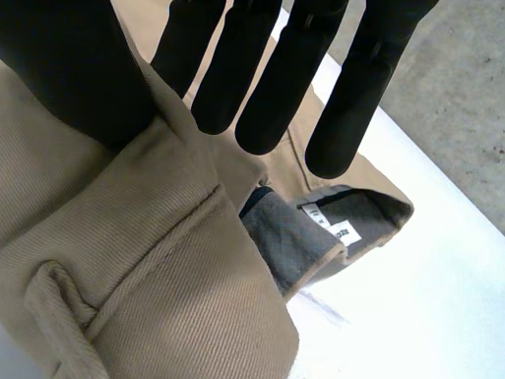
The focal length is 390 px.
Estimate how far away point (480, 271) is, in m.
0.427
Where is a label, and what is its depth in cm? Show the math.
Pixel: (350, 236)
Endpoints: (336, 224), (352, 243)
Size in pixels = sqrt((352 - 336)**2 + (243 - 224)**2) = 25 px
Real size ~ 1.7 cm
Depth = focal length * real size / size in pixels = 390 * 1.7 / 25 = 26.5 cm
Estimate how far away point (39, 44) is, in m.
0.065
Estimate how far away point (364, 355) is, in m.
0.254
